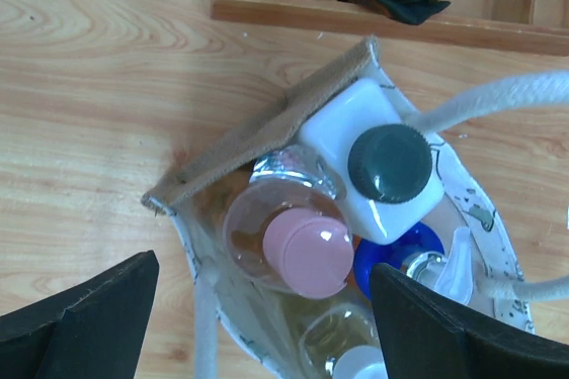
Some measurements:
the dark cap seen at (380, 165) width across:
1.4 inches
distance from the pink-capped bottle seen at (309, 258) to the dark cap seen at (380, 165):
2.2 inches
